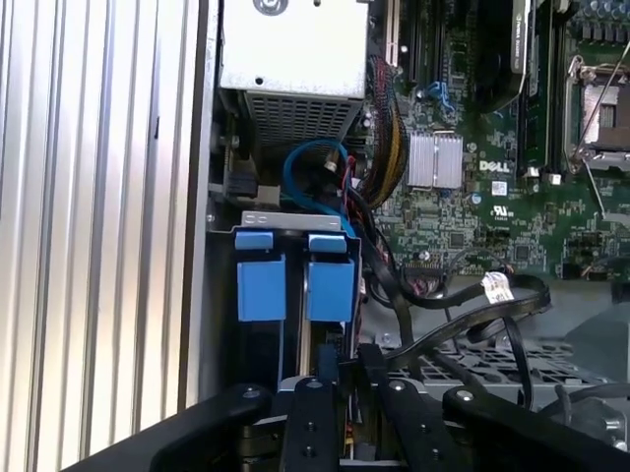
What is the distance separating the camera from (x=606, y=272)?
32.9 centimetres

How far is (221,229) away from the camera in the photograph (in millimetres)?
180

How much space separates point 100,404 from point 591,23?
52.3cm

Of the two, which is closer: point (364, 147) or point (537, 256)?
point (364, 147)

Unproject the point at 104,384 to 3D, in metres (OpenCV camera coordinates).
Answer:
(-0.174, 0.119, 0.317)

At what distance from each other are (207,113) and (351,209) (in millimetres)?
120

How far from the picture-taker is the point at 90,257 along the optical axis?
0.32m

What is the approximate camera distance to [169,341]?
0.32m

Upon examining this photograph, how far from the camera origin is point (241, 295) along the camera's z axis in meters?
0.17

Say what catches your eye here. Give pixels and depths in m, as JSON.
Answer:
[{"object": "disk", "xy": [330, 291], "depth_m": 0.175}]

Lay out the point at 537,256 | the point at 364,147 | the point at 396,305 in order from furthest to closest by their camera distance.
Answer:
the point at 537,256, the point at 364,147, the point at 396,305

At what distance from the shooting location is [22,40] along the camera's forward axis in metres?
0.31

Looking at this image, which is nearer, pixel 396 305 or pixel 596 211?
pixel 396 305

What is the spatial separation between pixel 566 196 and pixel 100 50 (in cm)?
40.9

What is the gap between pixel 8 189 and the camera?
1.017ft

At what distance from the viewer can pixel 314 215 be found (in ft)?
0.57

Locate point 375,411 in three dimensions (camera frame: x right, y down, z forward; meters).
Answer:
(0.017, 0.049, 0.111)

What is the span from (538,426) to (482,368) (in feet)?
0.65
